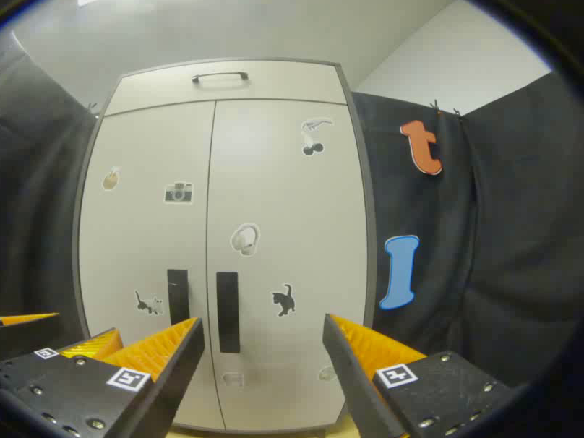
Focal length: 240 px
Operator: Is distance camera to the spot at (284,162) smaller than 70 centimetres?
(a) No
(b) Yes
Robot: (b)
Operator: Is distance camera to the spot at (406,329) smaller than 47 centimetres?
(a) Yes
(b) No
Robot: (b)
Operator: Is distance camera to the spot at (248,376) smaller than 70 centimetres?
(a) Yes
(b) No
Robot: (a)
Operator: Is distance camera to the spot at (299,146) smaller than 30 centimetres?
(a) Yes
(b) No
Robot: (b)
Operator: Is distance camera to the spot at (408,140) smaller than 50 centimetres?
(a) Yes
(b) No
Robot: (b)
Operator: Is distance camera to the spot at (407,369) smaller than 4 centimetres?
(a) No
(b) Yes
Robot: (a)
